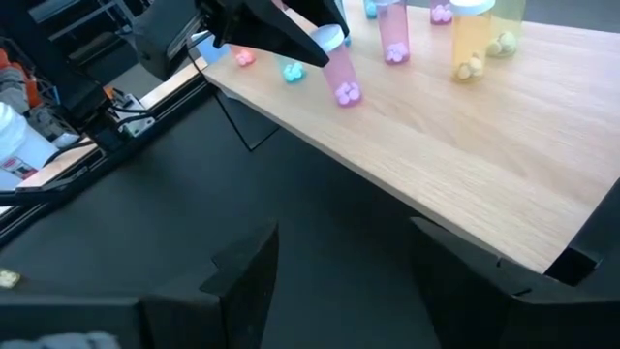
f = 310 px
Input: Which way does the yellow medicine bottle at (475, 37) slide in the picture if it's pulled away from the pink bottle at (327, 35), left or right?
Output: right
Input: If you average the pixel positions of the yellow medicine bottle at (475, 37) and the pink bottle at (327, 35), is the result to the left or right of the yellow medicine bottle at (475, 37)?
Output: left
